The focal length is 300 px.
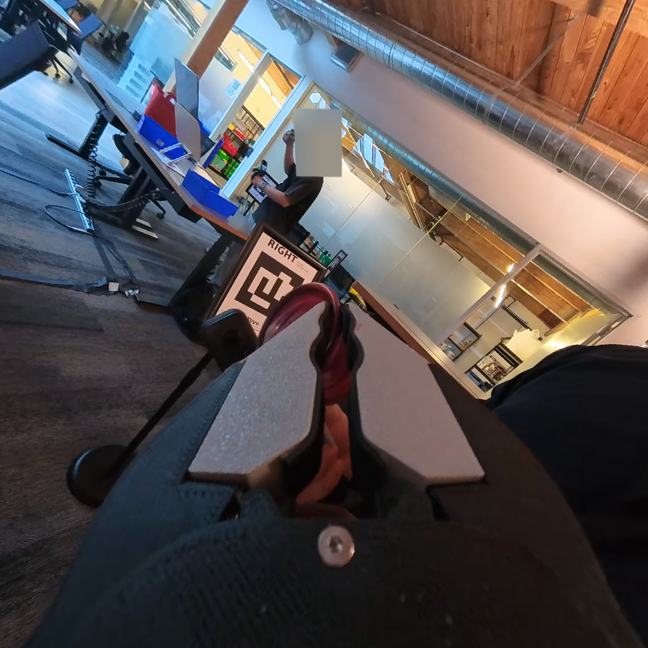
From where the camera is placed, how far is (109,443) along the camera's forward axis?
124.7cm

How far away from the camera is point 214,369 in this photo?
204.8 centimetres

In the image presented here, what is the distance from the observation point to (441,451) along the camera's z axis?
67 millimetres

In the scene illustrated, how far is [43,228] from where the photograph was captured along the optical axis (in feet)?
6.512

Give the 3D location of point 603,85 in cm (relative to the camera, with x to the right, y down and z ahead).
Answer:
(224.0, -189.9, 239.5)

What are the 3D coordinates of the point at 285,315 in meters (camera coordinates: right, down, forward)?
(-0.019, -0.003, 0.158)

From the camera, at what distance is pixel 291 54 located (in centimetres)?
455.3

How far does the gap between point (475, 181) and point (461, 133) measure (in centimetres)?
56.9

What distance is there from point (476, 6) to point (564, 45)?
92.1cm

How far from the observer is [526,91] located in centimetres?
295.3

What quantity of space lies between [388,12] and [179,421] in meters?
5.366

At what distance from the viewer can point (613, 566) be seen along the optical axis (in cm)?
18.0

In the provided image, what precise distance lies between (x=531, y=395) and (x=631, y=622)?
7.12 inches

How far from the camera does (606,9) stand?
176.3 centimetres

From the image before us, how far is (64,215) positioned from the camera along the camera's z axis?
2237 millimetres

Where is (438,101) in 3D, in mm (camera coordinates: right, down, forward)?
(1296, -2472, 3440)

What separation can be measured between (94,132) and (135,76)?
129.97 inches

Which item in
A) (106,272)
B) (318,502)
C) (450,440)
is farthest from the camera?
(106,272)

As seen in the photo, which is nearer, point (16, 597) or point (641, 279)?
point (16, 597)

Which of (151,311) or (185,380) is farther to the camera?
(151,311)

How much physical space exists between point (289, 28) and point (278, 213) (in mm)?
3591

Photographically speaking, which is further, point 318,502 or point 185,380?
point 185,380

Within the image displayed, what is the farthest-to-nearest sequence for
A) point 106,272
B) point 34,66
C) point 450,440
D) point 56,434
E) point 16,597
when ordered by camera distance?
point 106,272 > point 34,66 > point 56,434 > point 16,597 > point 450,440
